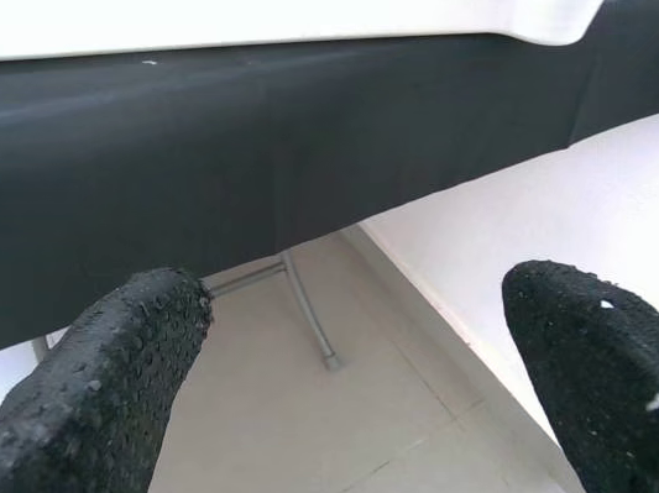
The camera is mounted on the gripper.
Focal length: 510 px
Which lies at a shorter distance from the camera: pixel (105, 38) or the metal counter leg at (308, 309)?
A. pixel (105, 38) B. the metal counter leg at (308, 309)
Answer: A
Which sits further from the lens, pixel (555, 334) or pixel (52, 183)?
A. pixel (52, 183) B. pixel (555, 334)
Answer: A
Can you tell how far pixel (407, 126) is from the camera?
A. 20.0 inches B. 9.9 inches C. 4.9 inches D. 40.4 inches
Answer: B
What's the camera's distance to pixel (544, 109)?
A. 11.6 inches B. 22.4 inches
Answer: A
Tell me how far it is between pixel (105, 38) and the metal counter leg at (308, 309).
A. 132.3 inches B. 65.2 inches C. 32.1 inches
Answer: C
